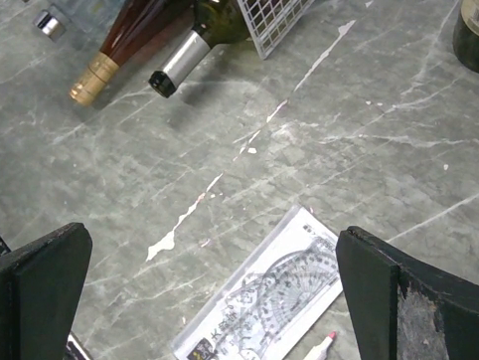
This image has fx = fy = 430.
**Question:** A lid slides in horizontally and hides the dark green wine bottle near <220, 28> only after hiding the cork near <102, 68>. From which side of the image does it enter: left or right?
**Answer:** Left.

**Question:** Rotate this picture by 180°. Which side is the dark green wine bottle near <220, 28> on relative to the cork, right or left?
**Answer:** Left.

